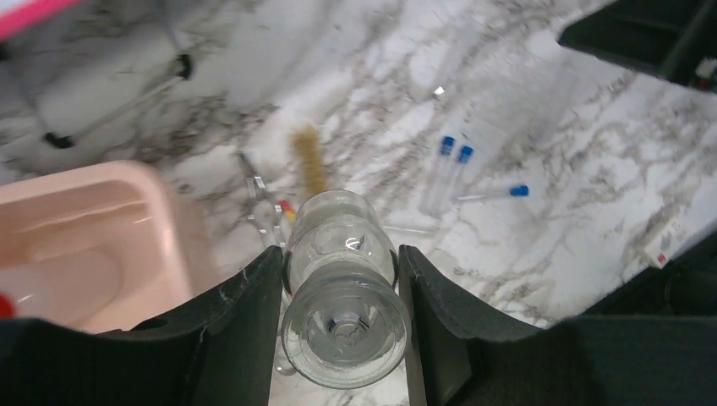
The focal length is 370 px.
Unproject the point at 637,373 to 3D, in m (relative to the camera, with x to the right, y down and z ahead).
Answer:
(0.024, 0.014, 0.031)

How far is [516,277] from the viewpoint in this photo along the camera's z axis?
414mm

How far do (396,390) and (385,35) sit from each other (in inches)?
15.18

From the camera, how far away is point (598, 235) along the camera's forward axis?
423 millimetres

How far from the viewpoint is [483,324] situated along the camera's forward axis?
7.1cm

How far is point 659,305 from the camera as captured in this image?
1.393ft

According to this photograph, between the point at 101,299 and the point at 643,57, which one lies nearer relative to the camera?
the point at 643,57

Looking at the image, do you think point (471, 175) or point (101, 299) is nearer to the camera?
point (101, 299)

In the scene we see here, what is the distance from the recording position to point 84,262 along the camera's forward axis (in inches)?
12.73

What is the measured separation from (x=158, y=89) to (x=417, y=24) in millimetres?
277

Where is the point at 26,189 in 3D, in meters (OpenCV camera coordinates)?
(-0.206, -0.011, 0.222)

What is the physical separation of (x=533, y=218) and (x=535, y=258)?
0.046 m

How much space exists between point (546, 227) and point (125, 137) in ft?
1.512

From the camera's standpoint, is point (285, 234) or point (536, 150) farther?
point (536, 150)

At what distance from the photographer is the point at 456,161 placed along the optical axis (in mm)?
401

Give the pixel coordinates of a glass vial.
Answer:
[342, 292]

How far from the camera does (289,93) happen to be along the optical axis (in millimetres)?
380

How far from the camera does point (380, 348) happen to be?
11.1 centimetres
